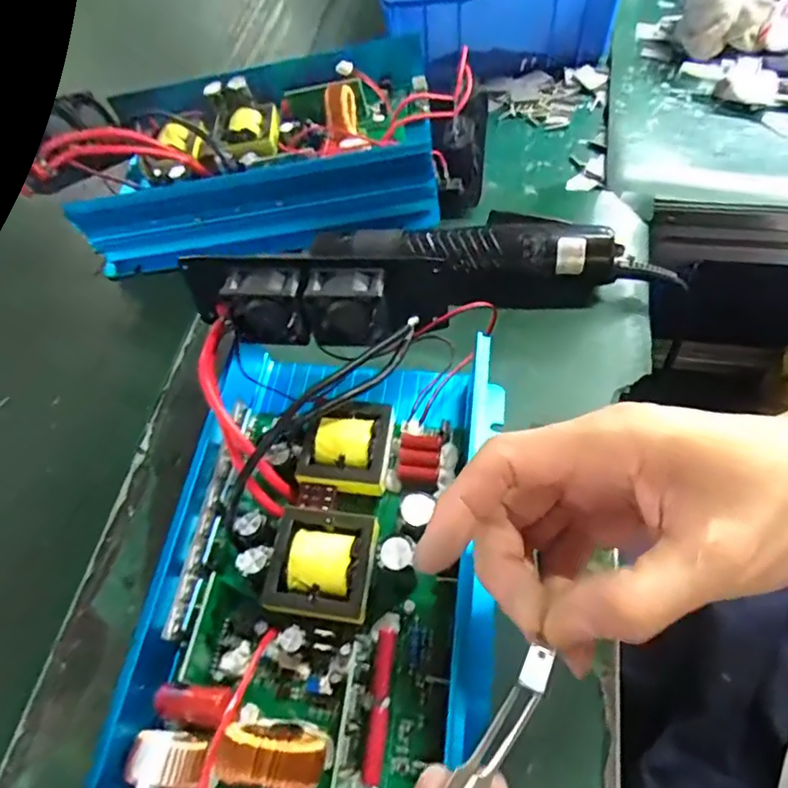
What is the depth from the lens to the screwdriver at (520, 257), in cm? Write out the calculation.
Opposite edges: (311, 247), (687, 285)
Real size across the line of sight ≈ 24.7 cm
Apparent size = √((687 − 311)² + (285 − 247)²) = 378 px
Focal length ≈ 560 px
Depth = focal length × real size ÷ apparent size = 560 × 24.7 ÷ 378 = 36.6 cm
